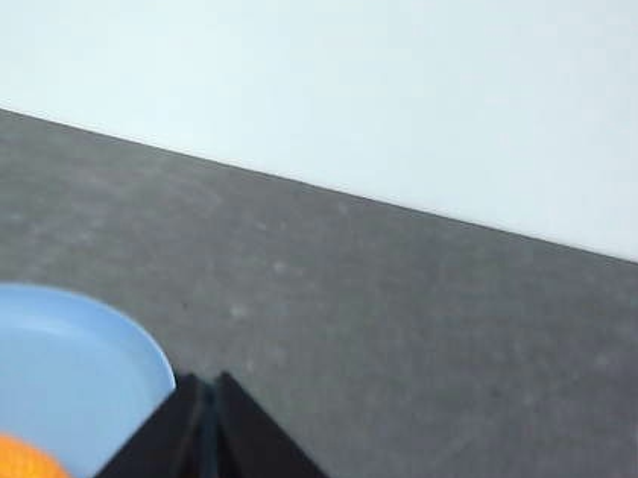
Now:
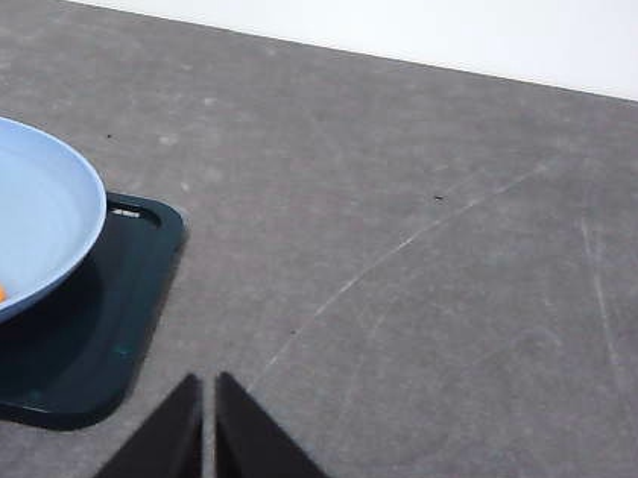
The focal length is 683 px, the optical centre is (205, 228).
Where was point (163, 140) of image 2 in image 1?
[234, 312]
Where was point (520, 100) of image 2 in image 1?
[588, 275]
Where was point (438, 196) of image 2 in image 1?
[493, 391]
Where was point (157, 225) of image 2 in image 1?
hidden
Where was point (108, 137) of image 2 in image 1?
[184, 307]
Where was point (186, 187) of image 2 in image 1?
[250, 368]
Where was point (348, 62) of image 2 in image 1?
[417, 223]
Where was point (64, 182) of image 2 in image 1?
[141, 369]
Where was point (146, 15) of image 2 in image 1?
[229, 165]
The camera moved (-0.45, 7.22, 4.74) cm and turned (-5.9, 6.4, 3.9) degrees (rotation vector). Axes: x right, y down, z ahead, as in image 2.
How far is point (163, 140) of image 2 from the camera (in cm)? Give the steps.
Same point in image 1: (234, 312)
Lens distortion: small
With the camera's turn undone = (234, 312) rotated by (5.9, -6.4, -3.9) degrees = (161, 242)
Disparity in y = 242 − 140 = 102 px
Pixels from centre = 242 − 228 = 14 px
Depth = (focal length × move down − pixels from centre × move ahead) / disparity = (683 × 7.22 − 14 × 4.74) / 102 = (4931.26 − 66.36) / 102 = 4864.9 / 102 = 47.7 cm
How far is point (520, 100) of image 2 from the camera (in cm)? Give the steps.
Same point in image 1: (588, 275)
Lens distortion: small
With the camera's turn undone = (588, 275) rotated by (5.9, -6.4, -3.9) degrees = (493, 182)
Disparity in y = 182 − 100 = 82 px
Pixels from centre = 182 − 228 = -46 px
Depth = (focal length × move down − pixels from centre × move ahead) / disparity = (683 × 7.22 − (-46) × 4.74) / 82 = (4931.26 − (-218.04)) / 82 = 5149.3 / 82 = 62.8 cm
